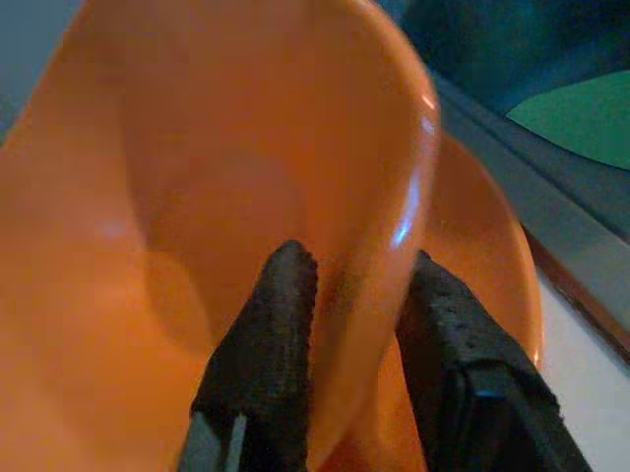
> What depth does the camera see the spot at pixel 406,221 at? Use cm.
8 cm.
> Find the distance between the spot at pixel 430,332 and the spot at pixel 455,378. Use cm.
1 cm.
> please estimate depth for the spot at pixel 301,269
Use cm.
8 cm.
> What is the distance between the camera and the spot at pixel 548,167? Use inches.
6 in.
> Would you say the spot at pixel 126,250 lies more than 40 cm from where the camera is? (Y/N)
N.
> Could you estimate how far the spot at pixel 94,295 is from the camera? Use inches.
8 in.
